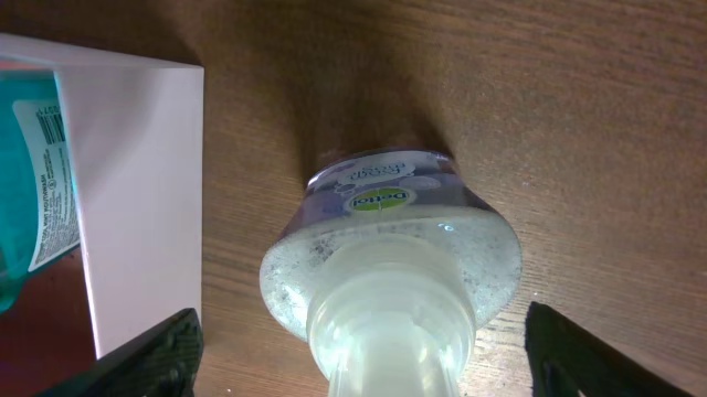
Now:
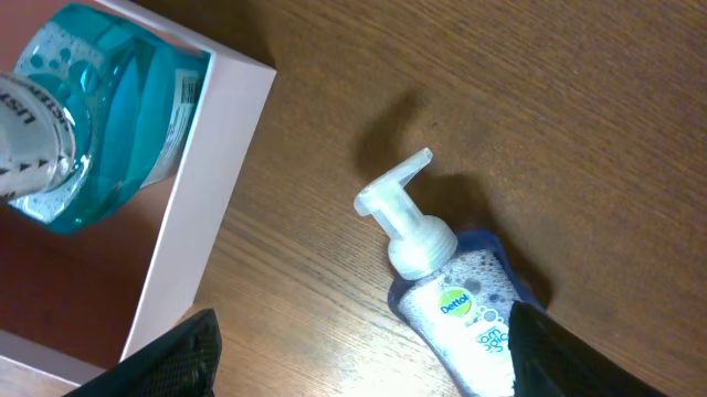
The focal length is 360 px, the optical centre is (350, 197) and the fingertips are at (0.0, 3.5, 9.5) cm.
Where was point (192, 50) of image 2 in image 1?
[32, 70]
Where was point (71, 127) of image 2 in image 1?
out of view
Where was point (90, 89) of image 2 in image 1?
out of view
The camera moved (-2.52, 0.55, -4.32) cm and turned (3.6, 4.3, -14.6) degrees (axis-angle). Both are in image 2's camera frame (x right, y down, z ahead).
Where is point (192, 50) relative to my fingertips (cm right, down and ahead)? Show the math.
Same point in image 1: (32, 70)
Lens distortion: small
With the camera's turn undone = (32, 70) rotated by (-3.6, -4.3, 14.6) degrees = (33, 5)
Parallax in x = 33 − 192 = -159 px
Pixels from centre = 33 − 350 = -317 px
Depth = (focal length × move right − pixels from centre × move ahead) ÷ parallax = (360 × (-2.52) − (-317) × (-4.32)) ÷ (-159) = (-907.2 − 1369.44) ÷ (-159) = -2276.64 ÷ (-159) = 14.3 cm
Right of the camera = (x − centre x) × depth ÷ focal length = (192 − 350) × 14.3 ÷ 360 = -6.3 cm
Down from the camera = (y − centre y) × depth ÷ focal length = (50 − 197) × 14.3 ÷ 360 = -5.8 cm
From the fingertips = (right, down, depth) − fingertips = (-6.3, -5.8, 14.3) − (0.0, 3.5, 9.5) = (-6.3, -9.3, 4.8) cm
Between the fingers? no
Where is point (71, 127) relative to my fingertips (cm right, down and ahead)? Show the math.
Same point in image 1: out of view, so can't triangulate
Depth ≈ 10.1 cm
Right of the camera = (x − centre x) × depth ÷ focal length = (71 − 350) × 10.1 ÷ 360 = -7.8 cm
Down from the camera = (y − centre y) × depth ÷ focal length = (127 − 197) × 10.1 ÷ 360 = -2.0 cm
From the fingertips = (right, down, depth) − fingertips = (-7.8, -2.0, 10.1) − (0.0, 3.5, 9.5) = (-7.8, -5.5, 0.6) cm
Between the fingers? no
